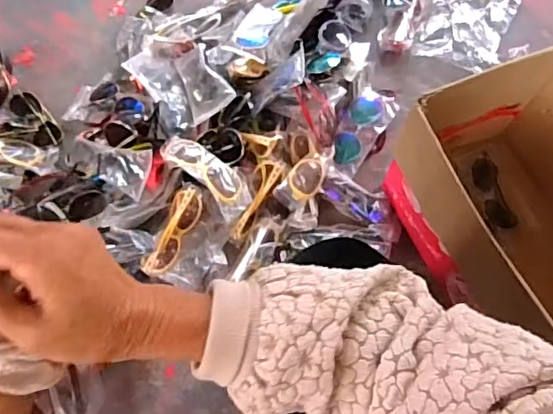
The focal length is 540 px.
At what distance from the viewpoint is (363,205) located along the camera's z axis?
912 mm

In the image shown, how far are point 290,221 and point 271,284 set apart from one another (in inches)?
21.38

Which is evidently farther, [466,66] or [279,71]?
[466,66]

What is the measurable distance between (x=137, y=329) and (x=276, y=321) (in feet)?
0.265

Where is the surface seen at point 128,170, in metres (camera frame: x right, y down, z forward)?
(-0.239, -0.059, 0.862)

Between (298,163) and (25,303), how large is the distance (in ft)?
2.121

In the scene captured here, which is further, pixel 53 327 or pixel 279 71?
pixel 279 71

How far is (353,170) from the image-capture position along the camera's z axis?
93.9cm

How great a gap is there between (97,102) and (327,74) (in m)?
0.424

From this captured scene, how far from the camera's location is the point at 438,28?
1.108 meters

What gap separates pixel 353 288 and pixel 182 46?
0.804 meters

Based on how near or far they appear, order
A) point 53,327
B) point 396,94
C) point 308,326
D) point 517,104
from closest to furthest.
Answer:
point 53,327
point 308,326
point 517,104
point 396,94

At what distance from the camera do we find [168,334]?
1.044 ft

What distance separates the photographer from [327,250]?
1.481 ft

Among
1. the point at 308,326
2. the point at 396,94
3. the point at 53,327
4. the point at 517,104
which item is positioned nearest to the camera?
the point at 53,327

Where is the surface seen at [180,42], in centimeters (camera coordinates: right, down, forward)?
(-18.2, -31.3, 101.7)

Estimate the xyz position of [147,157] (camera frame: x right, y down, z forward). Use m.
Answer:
(-0.208, -0.079, 0.861)

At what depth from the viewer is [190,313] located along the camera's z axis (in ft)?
1.076

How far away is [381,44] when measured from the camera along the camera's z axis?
1.086m

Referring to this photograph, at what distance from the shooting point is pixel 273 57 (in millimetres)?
925

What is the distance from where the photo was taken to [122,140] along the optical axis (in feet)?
2.965

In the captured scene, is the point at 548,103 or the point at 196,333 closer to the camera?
the point at 196,333

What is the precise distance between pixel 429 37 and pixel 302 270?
882 mm
